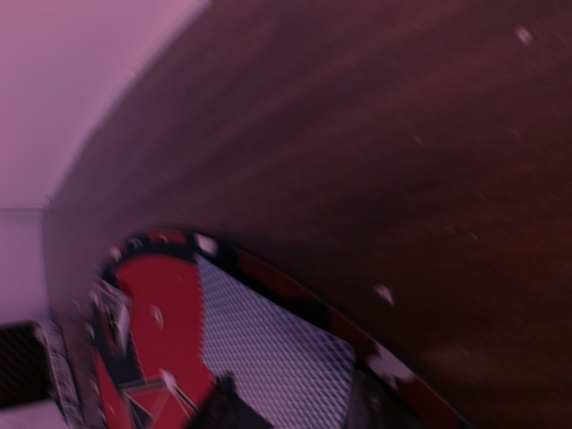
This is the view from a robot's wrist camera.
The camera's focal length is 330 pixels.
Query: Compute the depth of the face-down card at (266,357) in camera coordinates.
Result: Maybe 0.123 meters.
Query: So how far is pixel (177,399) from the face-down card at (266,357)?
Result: They're about 0.102 meters apart.
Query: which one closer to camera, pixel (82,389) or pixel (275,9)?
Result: That's pixel (275,9).
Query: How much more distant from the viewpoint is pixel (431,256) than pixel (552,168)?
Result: 0.023 meters more distance.
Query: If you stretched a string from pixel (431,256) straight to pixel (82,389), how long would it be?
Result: I get 0.554 meters.
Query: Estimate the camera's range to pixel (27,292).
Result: Approximately 0.600 meters.
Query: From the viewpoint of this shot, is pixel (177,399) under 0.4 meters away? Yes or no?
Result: Yes
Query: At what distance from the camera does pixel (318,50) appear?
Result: I'd say 0.112 meters.
